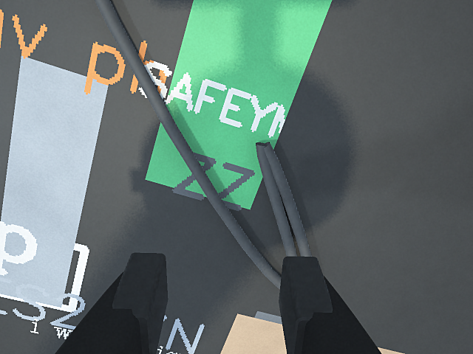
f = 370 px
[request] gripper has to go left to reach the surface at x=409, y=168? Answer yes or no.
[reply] no
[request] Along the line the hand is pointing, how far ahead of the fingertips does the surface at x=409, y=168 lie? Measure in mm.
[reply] 58
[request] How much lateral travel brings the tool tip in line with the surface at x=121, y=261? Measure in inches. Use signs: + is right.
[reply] -1.9
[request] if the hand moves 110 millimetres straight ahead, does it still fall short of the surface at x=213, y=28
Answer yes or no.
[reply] no
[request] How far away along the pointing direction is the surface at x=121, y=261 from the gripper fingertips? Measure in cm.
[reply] 5.2
